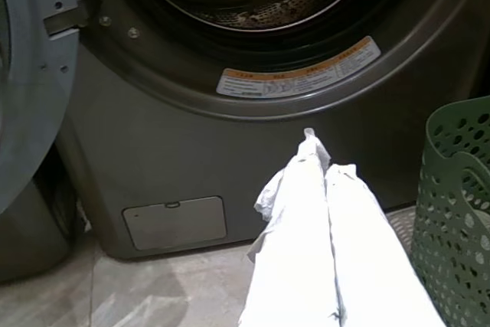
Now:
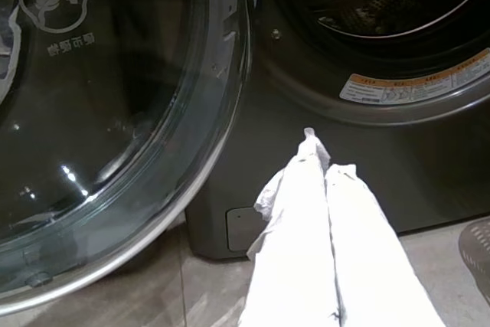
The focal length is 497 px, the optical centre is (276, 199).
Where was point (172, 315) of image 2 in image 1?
[78, 315]
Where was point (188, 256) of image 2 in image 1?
[101, 256]
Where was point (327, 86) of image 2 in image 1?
[200, 83]
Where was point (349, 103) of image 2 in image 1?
[228, 98]
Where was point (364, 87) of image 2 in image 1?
[241, 82]
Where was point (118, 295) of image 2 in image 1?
[28, 297]
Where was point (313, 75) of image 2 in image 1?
[183, 71]
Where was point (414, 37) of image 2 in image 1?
[298, 28]
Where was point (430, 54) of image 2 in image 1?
[310, 45]
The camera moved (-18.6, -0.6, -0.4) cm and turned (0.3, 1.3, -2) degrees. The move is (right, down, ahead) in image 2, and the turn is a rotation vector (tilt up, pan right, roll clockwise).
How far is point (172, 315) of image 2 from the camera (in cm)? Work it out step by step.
Match in image 1: (78, 315)
Lens distortion: small
Without the rotation = (78, 315) rotated by (-0.3, -1.3, 2) degrees = (61, 312)
Shift in x = 61 - 172 = -111 px
Pixels from centre = 61 - 276 = -215 px
Depth = (focal length · move right - pixels from centre · move ahead) / shift = (497 · (-18.6) - (-215) · (-0.4)) / (-111) = (-9244.2 - 86) / (-111) = -9330.2 / (-111) = 84.1 cm
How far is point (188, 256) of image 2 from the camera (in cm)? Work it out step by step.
Match in image 1: (101, 256)
Lens distortion: small
Without the rotation = (101, 256) rotated by (-0.3, -1.3, 2) degrees = (86, 253)
Shift in x = 86 - 188 = -102 px
Pixels from centre = 86 - 276 = -190 px
Depth = (focal length · move right - pixels from centre · move ahead) / shift = (497 · (-18.6) - (-190) · (-0.4)) / (-102) = (-9244.2 - 76) / (-102) = -9320.2 / (-102) = 91.4 cm
